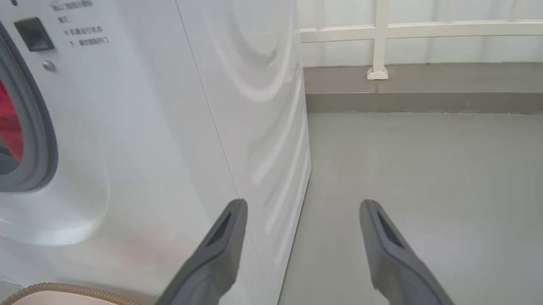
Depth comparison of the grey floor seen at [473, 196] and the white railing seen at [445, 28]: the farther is the white railing.
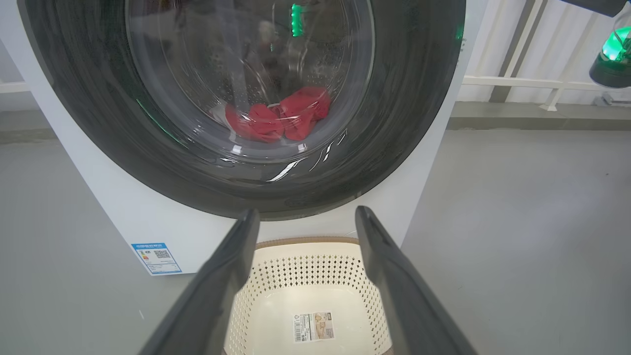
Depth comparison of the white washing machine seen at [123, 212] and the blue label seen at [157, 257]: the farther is the blue label.
